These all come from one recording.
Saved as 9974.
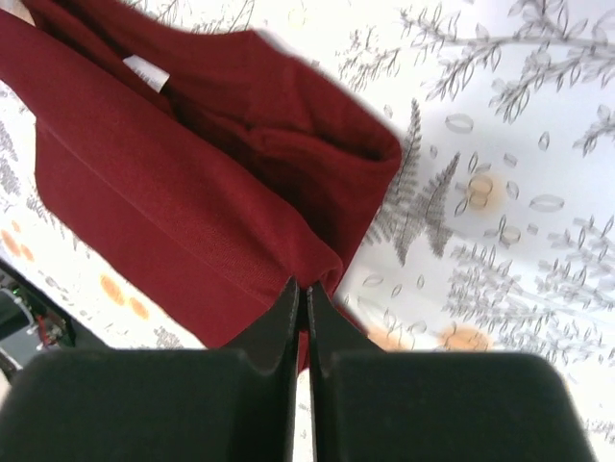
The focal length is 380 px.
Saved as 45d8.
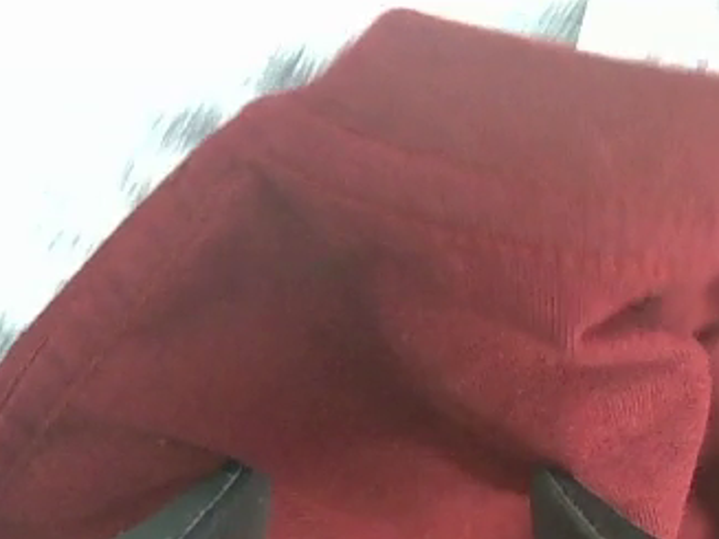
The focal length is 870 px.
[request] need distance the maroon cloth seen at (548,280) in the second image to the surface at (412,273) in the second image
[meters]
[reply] 0.021
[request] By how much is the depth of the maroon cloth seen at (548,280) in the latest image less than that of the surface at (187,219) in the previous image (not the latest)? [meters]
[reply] 0.037
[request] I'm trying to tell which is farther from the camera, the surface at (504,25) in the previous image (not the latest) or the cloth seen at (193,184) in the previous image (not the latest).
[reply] cloth seen at (193,184) in the previous image (not the latest)
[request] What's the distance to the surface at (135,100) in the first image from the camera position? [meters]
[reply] 0.185
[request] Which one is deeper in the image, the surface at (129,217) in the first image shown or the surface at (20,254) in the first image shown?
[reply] surface at (20,254) in the first image shown
